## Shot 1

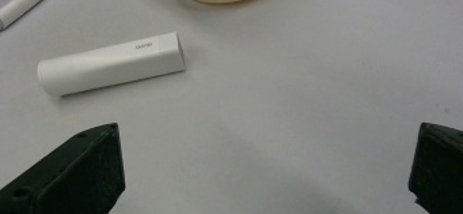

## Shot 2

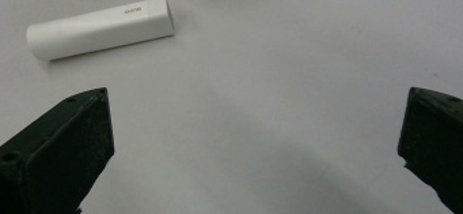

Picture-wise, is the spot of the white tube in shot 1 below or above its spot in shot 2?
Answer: below
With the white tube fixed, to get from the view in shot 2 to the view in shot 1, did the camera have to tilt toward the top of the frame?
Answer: yes
